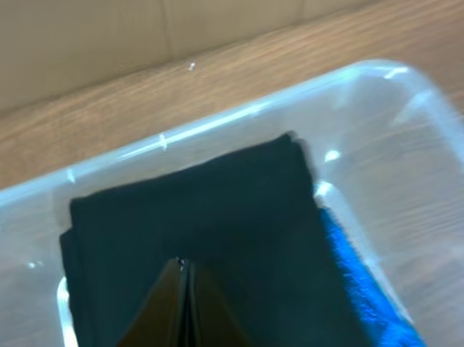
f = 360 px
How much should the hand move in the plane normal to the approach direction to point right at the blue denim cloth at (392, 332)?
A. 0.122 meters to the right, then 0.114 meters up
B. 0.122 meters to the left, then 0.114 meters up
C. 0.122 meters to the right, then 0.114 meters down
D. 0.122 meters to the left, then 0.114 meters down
C
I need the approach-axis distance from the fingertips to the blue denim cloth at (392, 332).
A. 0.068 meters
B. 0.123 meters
A
